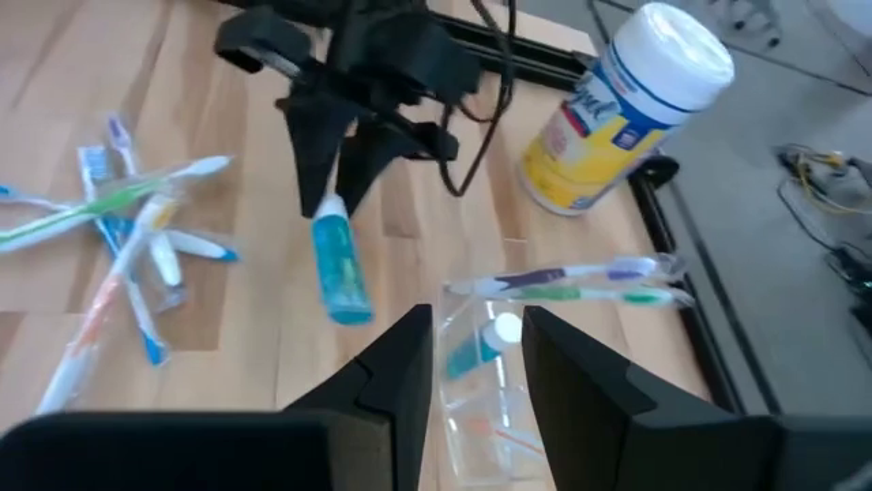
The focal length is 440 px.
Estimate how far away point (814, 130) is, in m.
3.28
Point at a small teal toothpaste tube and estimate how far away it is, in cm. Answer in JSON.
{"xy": [344, 295], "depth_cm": 24.8}
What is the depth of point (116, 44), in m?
0.42
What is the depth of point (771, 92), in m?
3.37
